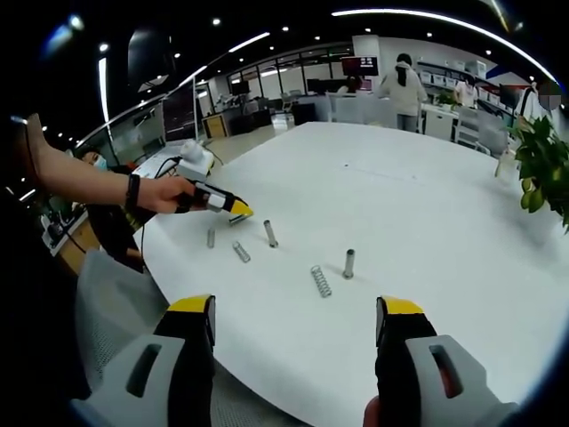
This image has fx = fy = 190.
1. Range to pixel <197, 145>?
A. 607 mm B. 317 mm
B
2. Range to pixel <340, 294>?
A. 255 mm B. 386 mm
A
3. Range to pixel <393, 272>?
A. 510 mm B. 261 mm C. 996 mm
B
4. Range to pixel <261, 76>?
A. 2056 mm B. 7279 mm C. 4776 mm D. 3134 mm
C
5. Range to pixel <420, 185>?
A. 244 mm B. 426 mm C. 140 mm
B
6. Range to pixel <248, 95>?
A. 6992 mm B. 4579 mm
B
